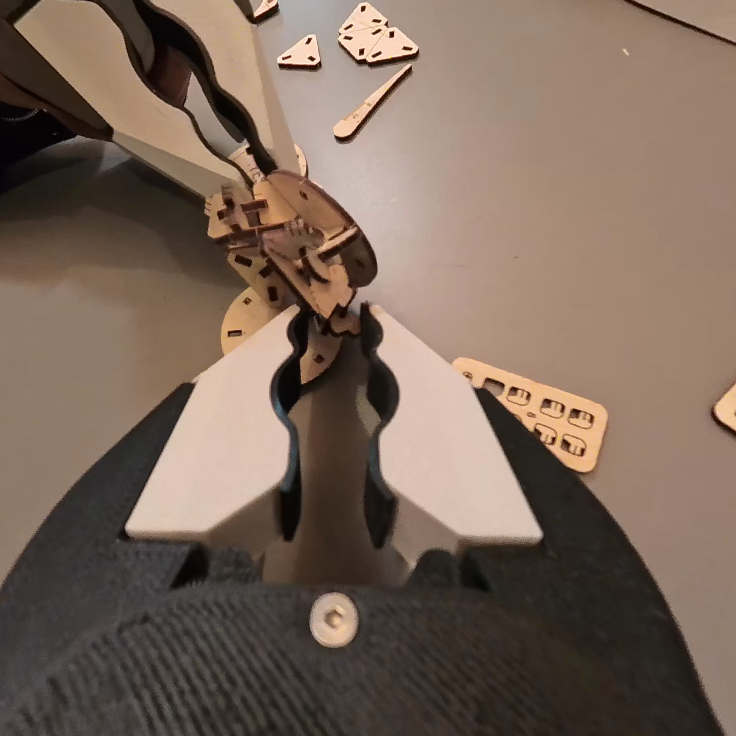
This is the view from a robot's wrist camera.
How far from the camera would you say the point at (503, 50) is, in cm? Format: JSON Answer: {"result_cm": 21.0}
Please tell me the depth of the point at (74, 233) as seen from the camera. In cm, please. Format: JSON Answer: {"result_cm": 21.8}
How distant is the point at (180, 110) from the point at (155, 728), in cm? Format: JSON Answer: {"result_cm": 15.5}
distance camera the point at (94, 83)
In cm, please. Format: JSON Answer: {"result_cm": 11.7}
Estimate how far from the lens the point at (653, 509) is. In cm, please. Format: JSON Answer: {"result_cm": 13.9}
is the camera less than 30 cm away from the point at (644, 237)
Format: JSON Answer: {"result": true}
